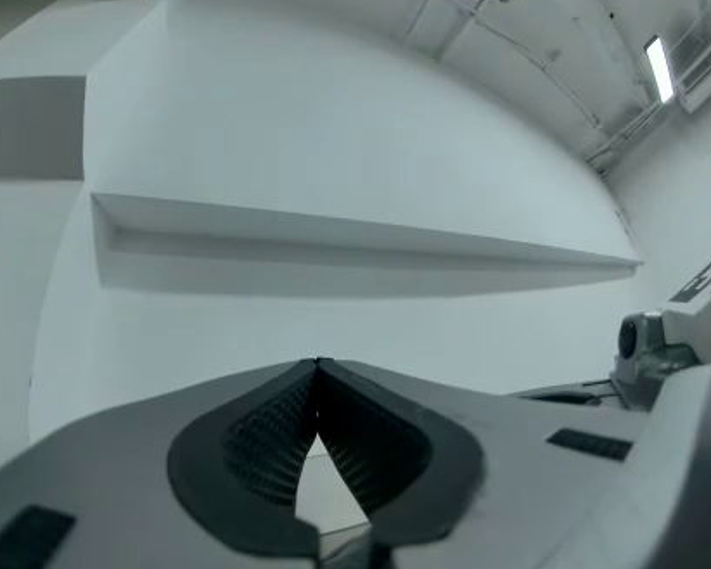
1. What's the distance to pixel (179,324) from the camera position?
19.1 in
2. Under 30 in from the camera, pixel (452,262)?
nope
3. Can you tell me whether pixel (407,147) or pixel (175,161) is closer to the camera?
pixel (175,161)
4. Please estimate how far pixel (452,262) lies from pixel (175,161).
35.4 in
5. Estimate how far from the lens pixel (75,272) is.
12.2 in
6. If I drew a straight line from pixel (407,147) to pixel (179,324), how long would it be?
33.4 in
